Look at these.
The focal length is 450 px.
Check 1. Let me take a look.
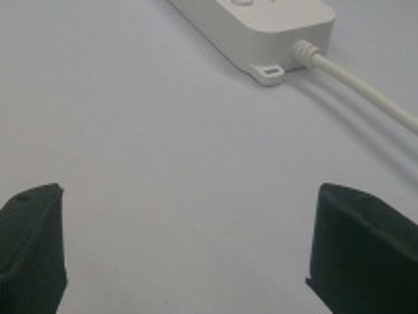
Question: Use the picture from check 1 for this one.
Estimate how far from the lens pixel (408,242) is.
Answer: 3.2 inches

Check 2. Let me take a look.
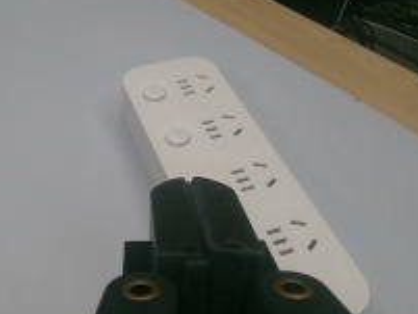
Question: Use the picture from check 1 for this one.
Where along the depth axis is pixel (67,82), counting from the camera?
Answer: 11.1 inches

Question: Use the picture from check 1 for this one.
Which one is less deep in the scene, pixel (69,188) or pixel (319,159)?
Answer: pixel (69,188)

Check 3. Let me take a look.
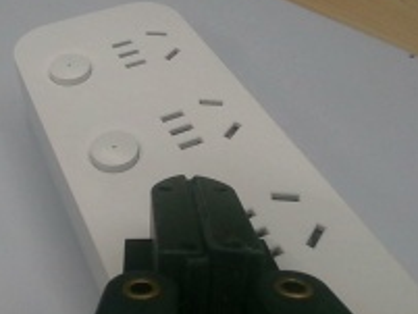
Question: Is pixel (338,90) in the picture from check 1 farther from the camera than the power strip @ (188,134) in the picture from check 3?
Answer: yes

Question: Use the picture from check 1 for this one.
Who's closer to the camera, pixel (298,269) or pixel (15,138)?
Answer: pixel (298,269)

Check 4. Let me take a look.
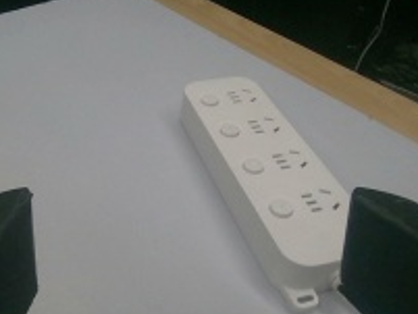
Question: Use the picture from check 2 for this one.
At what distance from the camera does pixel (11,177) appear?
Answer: 10.8 inches

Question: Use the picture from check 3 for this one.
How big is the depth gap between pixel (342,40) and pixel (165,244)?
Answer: 6.4 inches

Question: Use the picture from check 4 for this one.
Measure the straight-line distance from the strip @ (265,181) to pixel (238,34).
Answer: 13.1 inches

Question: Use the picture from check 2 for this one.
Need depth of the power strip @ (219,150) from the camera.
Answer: 10.6 inches

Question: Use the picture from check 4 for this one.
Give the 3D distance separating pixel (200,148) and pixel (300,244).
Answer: 4.8 inches

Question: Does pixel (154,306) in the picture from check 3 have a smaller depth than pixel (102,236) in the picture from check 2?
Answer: yes

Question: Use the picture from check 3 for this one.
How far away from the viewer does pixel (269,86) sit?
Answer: 8.3 inches

